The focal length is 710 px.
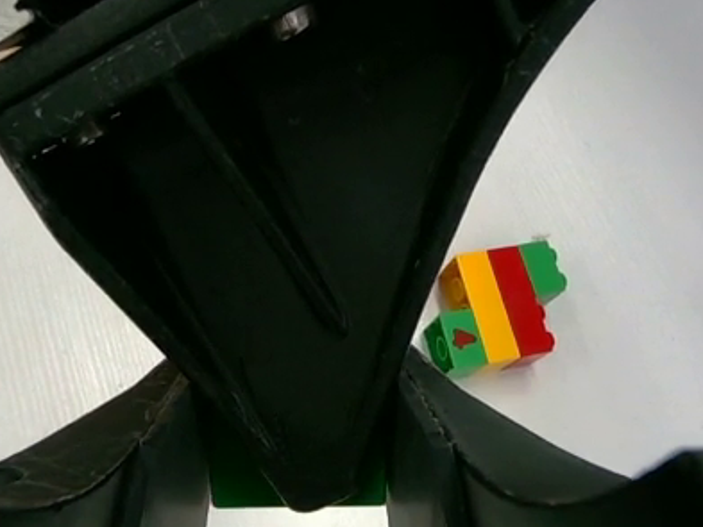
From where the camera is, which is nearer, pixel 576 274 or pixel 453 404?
pixel 453 404

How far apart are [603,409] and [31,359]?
1.046 feet

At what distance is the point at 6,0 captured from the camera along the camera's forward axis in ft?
0.229

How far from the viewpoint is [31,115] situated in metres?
0.076

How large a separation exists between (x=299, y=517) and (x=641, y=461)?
0.194 m

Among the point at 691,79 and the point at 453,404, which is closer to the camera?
the point at 453,404

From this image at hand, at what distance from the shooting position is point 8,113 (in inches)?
3.00

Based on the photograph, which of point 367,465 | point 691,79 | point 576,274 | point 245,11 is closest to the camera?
point 245,11

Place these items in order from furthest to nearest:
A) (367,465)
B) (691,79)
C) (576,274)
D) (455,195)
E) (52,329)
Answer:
(691,79)
(576,274)
(52,329)
(367,465)
(455,195)

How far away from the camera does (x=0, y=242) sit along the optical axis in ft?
1.259

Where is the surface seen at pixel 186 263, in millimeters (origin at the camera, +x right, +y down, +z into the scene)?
(-23, 0, 98)

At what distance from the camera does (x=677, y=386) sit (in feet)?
1.404

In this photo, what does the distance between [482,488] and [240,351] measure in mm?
44

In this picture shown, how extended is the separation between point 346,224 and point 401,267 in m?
0.010

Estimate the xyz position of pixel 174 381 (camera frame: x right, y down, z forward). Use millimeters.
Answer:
(-29, 19, 113)

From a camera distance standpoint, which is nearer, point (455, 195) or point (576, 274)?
point (455, 195)

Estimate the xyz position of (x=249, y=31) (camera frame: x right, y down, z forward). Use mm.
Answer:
(-11, -25, 74)

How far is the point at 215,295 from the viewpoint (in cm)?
10.0

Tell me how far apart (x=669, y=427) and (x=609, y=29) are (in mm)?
289

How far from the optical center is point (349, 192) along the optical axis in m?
0.096

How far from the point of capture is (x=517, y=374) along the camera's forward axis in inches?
16.21

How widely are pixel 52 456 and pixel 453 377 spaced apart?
330mm

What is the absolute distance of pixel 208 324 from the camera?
4.03 inches
